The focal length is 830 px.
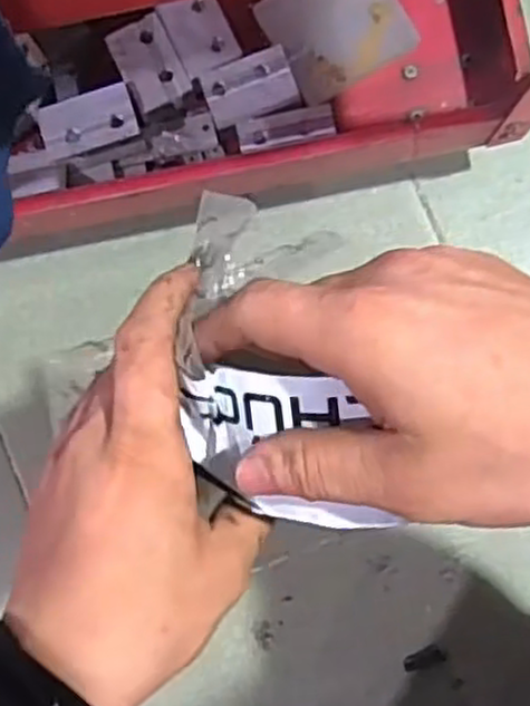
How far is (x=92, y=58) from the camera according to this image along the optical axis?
24.85 inches

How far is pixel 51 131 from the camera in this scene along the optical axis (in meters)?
0.613

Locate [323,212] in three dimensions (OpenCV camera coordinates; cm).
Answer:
(4.8, -11.7, 69.7)

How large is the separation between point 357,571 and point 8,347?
1.134 ft

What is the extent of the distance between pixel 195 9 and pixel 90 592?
0.494 metres

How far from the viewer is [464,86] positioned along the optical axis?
0.643m

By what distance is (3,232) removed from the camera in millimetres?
424

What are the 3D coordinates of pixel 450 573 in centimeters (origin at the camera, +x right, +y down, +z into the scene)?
(15.0, 18.0, 67.1)

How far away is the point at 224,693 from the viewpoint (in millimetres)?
668

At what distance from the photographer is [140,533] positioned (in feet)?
0.899

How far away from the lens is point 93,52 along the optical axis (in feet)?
2.076

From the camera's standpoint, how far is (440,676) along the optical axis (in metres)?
0.663

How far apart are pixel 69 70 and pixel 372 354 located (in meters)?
0.482

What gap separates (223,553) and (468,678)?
45.0 centimetres

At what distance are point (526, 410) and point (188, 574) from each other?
12.9 centimetres

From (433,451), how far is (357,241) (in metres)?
0.476

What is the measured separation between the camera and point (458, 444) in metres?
0.229

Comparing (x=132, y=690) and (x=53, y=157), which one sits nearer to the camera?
(x=132, y=690)

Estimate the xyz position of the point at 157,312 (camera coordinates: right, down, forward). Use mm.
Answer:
(-38, -14, 291)

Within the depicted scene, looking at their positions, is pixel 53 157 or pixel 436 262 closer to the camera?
pixel 436 262
